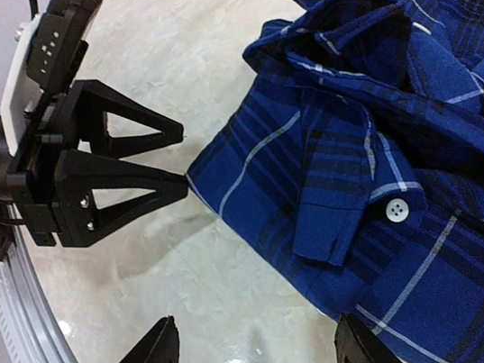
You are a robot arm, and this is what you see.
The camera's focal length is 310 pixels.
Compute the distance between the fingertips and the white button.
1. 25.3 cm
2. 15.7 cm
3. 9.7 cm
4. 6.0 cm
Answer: 3.
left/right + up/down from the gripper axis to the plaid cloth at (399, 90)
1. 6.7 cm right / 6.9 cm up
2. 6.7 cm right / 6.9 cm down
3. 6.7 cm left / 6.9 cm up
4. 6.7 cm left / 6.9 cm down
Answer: 1.
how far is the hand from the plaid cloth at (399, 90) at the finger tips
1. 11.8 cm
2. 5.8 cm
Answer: 1.
